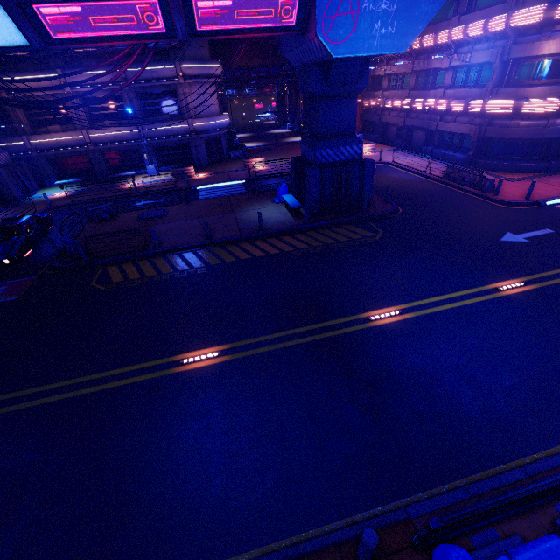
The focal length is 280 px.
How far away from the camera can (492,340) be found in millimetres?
8367

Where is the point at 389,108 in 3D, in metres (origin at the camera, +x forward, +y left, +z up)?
(32.28, -12.66, 19.72)

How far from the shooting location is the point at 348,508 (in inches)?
209

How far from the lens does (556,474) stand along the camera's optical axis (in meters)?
4.33

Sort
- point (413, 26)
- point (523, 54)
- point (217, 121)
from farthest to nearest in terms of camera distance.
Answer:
point (217, 121)
point (523, 54)
point (413, 26)

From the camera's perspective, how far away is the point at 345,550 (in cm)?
470

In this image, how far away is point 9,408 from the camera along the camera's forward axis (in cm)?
770

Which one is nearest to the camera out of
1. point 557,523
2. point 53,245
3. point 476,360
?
point 557,523

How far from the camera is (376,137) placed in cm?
3503

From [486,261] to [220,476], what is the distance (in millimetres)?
12664

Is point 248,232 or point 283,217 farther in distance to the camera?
point 283,217

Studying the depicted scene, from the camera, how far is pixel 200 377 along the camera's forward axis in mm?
8062

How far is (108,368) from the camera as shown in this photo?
338 inches

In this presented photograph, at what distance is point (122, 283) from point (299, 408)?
9.87 meters

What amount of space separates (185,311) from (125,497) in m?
5.90

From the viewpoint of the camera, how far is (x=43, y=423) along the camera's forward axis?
7.25 meters

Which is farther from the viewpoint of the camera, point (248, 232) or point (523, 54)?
point (523, 54)

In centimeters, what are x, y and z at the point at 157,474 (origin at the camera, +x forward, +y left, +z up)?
(605, 264, -421)

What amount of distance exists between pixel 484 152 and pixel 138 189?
29.1 m

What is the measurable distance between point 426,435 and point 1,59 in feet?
117

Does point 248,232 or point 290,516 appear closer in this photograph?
point 290,516

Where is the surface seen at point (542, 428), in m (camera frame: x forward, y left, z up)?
(6.25, -5.85, -3.31)

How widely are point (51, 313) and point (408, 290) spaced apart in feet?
46.0
